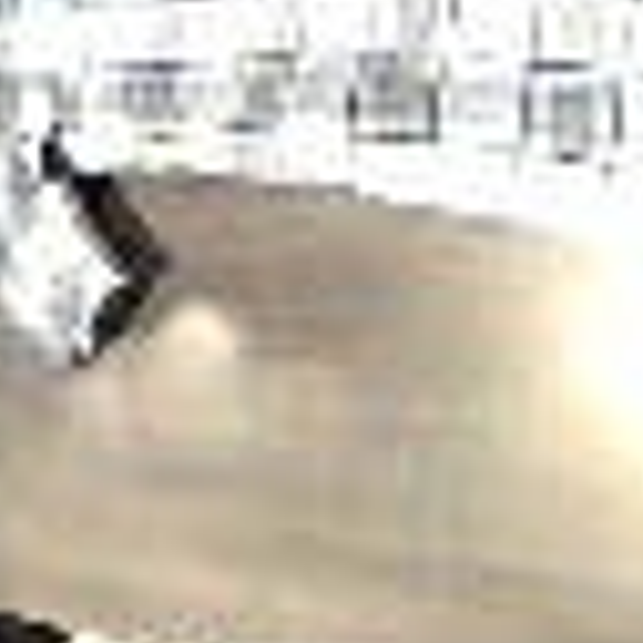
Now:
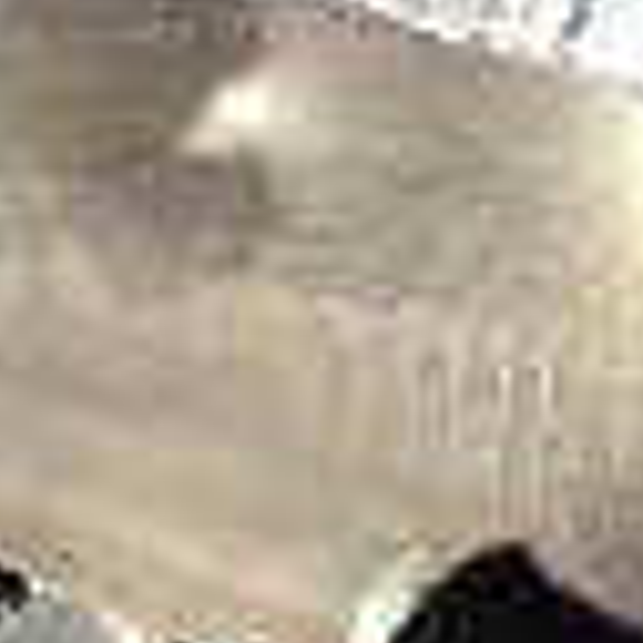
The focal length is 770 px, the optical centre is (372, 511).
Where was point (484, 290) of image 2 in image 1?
[393, 382]
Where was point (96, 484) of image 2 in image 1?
[155, 545]
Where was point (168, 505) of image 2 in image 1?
[207, 551]
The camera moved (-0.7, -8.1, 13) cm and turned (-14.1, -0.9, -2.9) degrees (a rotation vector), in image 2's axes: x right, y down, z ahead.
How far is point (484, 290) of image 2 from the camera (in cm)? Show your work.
Match in image 1: (393, 382)
Lens distortion: small
With the camera's turn undone = (393, 382) rotated by (14.1, 0.9, 2.9) degrees = (419, 176)
Shift in y = 176 − 290 = -114 px
Pixels from centre = 176 − 511 = -335 px
Depth = (focal length × move down − pixels from centre × move ahead) / shift = (770 × (-8.1) − (-335) × 13) / (-114) = (-6237 − (-4355)) / (-114) = -1882 / (-114) = 16.5 cm
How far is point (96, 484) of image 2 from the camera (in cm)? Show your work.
Match in image 1: (155, 545)
Lens distortion: too large to triangulate
Depth ≈ 29.1 cm
